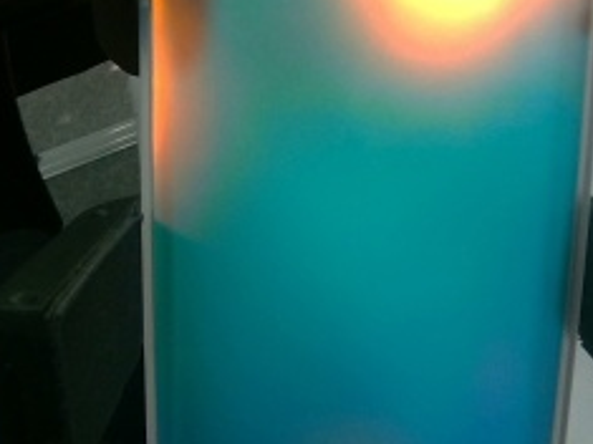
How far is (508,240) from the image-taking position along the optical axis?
81 mm

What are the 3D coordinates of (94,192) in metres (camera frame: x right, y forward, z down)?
(-0.552, 1.513, -0.081)

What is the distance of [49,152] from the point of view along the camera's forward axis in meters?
1.638

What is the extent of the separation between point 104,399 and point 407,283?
0.144 feet

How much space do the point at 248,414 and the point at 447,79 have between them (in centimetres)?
5.7

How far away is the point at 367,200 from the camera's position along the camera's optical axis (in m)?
0.081

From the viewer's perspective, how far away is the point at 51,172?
1586mm

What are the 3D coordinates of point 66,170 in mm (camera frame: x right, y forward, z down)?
(-661, 1592, -151)

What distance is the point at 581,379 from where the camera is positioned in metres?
0.208

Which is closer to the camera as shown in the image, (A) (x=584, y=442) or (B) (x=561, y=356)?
(B) (x=561, y=356)

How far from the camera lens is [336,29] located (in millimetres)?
80

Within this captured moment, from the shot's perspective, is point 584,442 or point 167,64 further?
point 584,442

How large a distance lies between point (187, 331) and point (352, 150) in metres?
0.036

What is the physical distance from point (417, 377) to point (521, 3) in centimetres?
5.7

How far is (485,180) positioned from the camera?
8.1 cm

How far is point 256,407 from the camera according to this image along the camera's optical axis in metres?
0.080

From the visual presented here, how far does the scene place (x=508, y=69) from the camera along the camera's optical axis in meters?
0.080

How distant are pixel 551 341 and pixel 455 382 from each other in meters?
0.016

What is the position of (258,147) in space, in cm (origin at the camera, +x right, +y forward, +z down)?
(-0.6, 8.1, -1.1)

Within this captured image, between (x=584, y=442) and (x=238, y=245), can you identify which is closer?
(x=238, y=245)

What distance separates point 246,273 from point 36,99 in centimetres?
197.6
